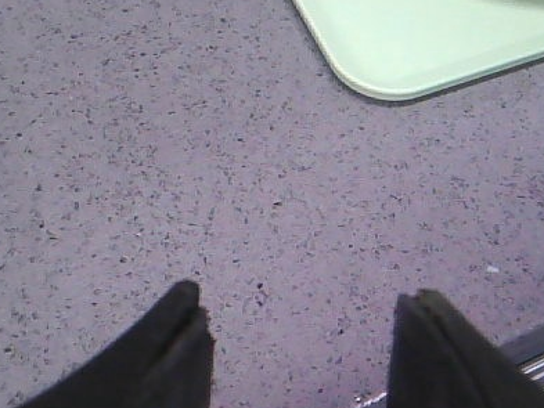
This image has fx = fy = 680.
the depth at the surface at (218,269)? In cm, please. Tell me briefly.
Somewhere near 29.9 centimeters.

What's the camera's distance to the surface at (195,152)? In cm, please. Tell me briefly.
Depth: 32.9 centimeters.

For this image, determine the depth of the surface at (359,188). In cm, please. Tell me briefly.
About 31.9 centimeters from the camera.

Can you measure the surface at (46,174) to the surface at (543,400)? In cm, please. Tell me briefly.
Around 27.8 centimeters, point to point.

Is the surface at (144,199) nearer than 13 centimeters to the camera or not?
no

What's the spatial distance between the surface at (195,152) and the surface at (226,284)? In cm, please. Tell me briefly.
About 7.0 centimeters apart.

